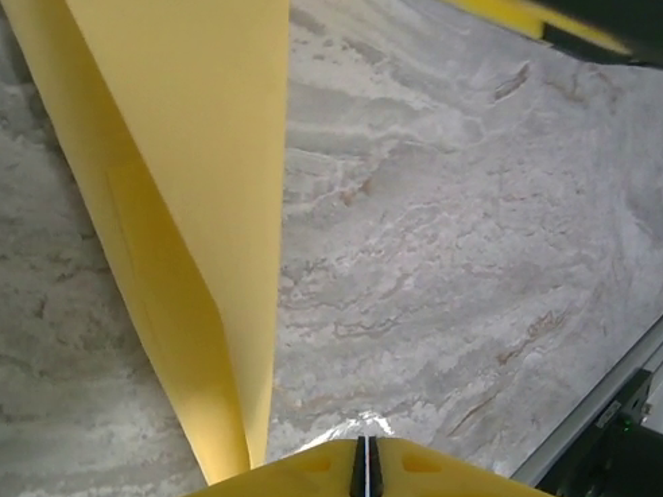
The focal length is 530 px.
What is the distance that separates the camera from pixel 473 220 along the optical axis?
18.1 cm

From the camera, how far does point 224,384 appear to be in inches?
4.29

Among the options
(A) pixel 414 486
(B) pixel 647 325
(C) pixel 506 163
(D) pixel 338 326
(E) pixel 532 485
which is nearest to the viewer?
(A) pixel 414 486

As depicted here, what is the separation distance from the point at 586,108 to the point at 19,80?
0.220m

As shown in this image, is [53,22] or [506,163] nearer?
[53,22]

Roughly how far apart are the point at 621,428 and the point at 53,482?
387 millimetres

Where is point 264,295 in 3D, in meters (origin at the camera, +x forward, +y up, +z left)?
(0.115, -0.010, 0.014)

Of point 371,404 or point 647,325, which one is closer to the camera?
point 371,404

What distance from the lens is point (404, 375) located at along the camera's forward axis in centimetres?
17.2

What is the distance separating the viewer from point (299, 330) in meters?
0.133

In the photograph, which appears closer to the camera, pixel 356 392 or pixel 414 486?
pixel 414 486

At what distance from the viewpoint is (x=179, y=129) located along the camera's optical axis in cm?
9.3

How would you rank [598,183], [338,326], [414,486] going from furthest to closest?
[598,183] > [338,326] > [414,486]

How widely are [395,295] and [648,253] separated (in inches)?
11.72

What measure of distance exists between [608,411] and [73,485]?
383 millimetres

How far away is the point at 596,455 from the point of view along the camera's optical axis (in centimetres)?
35.5

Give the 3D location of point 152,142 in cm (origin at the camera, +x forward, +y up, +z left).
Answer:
(9.0, 1.8, 3.0)

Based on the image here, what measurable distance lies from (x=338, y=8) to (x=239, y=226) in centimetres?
5.4

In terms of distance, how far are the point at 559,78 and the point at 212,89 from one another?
6.23 inches

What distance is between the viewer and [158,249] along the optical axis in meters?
0.094

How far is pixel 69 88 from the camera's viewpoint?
81 mm

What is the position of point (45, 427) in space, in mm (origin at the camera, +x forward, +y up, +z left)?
(93, -31, 50)

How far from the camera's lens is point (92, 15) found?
80 mm
